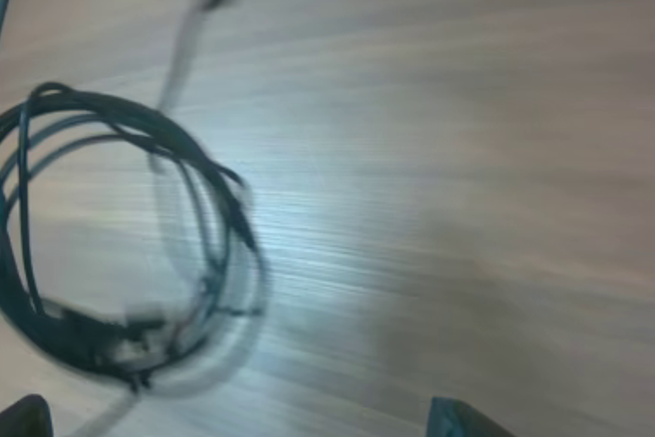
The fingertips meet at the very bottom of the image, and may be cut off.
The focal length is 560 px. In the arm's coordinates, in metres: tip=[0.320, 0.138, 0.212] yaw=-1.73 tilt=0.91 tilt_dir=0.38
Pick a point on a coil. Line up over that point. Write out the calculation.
Coil: at (116, 239)
Going straight down, the gripper lands at: (500, 412)
Error right in the picture ≈ -0.277 m
Error up in the picture ≈ 0.132 m
Picture right, in the arm's axes = (cos(yaw), sin(yaw)) = (cos(-1.73), sin(-1.73)) = (-0.159, -0.987)
Picture up, in the arm's axes = (-sin(yaw), cos(yaw)) = (0.987, -0.159)
Move = error right * picture right + error up * picture up = -0.277 * (-0.159, -0.987) + 0.132 * (0.987, -0.159) = (0.174, 0.252) m
Target = tip + move = (0.320, 0.138) + (0.174, 0.252) = (0.494, 0.390) m
Length of the move = sqrt(0.174^2 + 0.252^2) = 0.306 m
Lined up before the move (within 0.02 m)? 0.306 >= 0.02, so no
